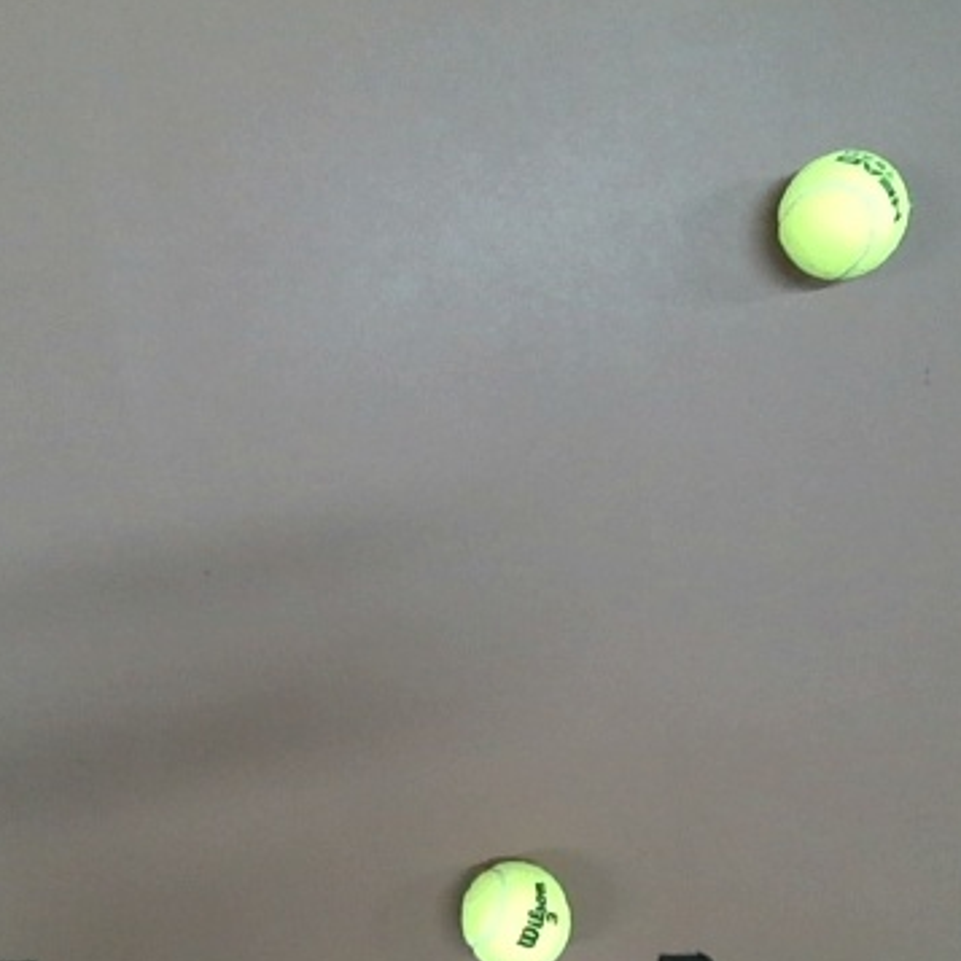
**Question:** gripper aperture needed for the ball @ 849,200 in cm?
**Answer:** For the ball @ 849,200, the width is 6.7 cm.

**Question:** How far does the ball @ 849,200 lie from the point of view of this shot in cm?
**Answer:** In camera coordinates, the ball @ 849,200 has a depth of 55.2 cm.

